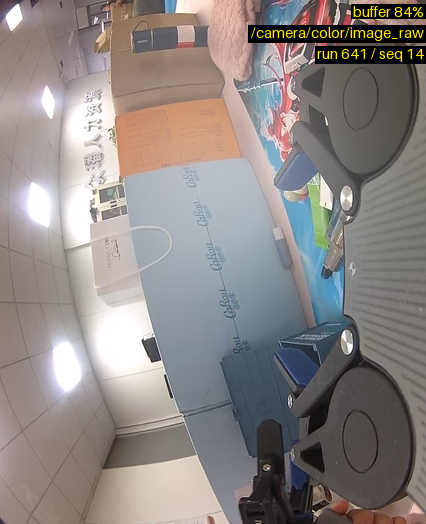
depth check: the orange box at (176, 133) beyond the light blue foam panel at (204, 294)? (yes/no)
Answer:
Yes
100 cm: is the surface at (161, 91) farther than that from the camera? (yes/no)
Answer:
No
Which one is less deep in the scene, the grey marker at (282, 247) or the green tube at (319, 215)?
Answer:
green tube
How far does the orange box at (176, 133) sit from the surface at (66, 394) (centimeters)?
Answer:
327.0
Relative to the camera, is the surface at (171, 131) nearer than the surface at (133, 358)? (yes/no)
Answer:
Yes
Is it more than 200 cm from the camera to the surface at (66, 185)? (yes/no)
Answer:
Yes
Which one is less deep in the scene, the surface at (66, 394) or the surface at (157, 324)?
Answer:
surface at (157, 324)
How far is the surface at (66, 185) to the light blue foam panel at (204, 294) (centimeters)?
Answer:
465.5
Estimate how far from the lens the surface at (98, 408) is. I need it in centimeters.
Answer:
319.2
